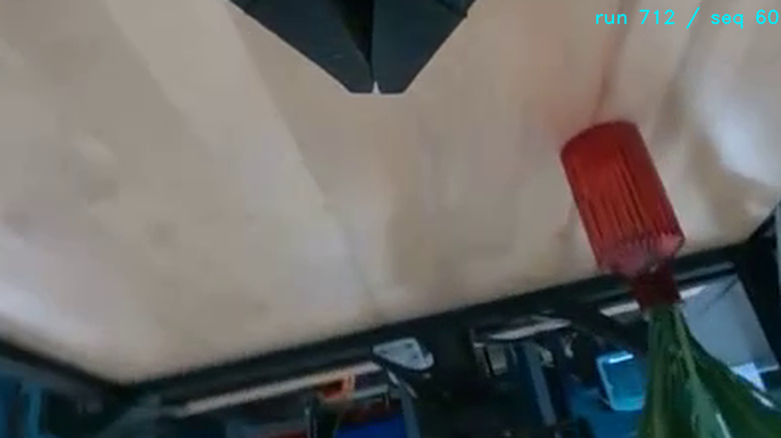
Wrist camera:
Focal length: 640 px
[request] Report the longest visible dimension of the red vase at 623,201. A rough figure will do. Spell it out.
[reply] Twelve centimetres
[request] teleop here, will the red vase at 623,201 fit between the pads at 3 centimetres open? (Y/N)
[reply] N
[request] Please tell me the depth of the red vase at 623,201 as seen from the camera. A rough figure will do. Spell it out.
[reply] Forty-one centimetres
